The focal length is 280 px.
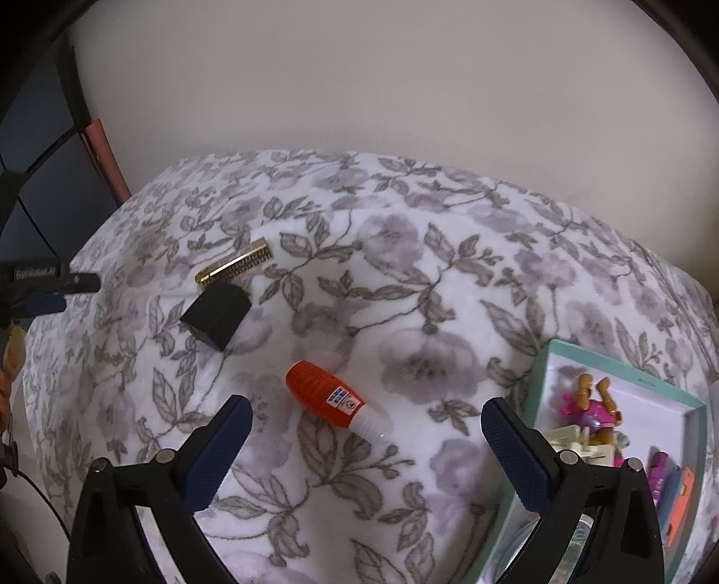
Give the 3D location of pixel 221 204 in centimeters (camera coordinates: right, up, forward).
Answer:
(-21.2, 16.6, 34.7)

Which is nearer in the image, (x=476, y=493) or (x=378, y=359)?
(x=476, y=493)

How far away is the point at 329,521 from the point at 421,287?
18.8cm

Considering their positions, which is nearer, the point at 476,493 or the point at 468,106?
the point at 476,493

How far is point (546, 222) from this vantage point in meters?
0.265

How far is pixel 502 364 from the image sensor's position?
0.597 feet

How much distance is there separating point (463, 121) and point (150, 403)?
1.591ft

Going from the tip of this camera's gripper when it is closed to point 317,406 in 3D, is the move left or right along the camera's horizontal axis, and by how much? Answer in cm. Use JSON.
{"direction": "left", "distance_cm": 3.0}

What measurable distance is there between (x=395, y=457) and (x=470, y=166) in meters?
0.377

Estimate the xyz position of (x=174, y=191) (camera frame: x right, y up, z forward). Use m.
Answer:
(-0.388, 0.255, 0.423)

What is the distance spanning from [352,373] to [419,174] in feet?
0.923

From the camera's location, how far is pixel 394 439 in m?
0.162

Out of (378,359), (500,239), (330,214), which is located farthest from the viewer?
(330,214)

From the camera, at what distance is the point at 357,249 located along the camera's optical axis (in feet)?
0.844

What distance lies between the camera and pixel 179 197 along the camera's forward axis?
397 millimetres

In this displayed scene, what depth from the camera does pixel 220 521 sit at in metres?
0.132

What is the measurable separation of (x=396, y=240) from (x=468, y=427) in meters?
0.177

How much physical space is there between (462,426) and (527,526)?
84mm

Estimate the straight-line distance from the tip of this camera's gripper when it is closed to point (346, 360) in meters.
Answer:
0.068

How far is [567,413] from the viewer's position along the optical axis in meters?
0.140

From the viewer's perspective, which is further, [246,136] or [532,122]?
[246,136]

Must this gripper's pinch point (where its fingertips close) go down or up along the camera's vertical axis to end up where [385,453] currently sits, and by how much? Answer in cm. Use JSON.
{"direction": "down", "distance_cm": 4.9}

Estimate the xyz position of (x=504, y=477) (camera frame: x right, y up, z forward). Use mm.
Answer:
(89, -103, 138)

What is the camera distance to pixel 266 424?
0.568 feet

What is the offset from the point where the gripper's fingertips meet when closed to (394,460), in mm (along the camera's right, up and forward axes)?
(17, -53, 25)

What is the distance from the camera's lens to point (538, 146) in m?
0.263

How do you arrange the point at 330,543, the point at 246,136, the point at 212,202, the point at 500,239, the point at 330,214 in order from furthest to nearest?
the point at 246,136 > the point at 212,202 > the point at 330,214 > the point at 500,239 > the point at 330,543
